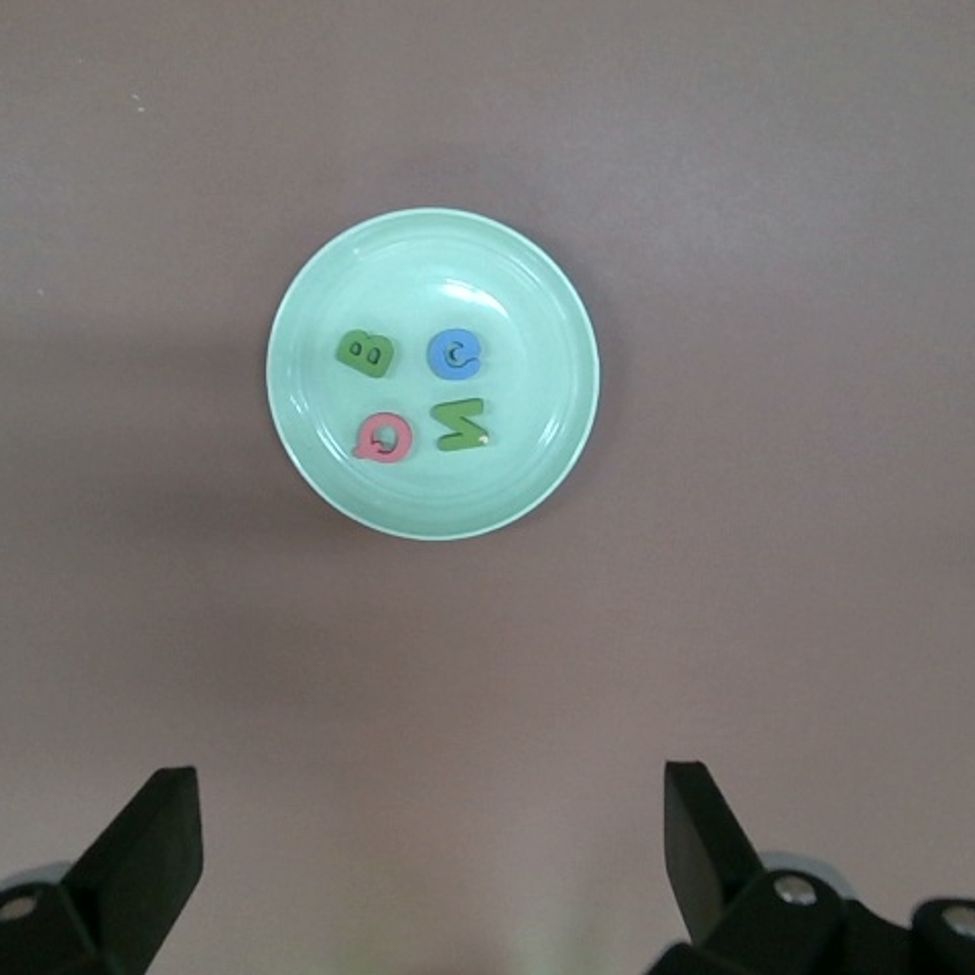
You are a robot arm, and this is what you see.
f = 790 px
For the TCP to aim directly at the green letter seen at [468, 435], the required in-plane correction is zero inches right and two inches up.
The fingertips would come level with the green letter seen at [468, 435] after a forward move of thirteen inches.
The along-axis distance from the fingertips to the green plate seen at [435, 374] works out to thirteen inches.
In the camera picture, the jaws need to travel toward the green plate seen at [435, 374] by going up.
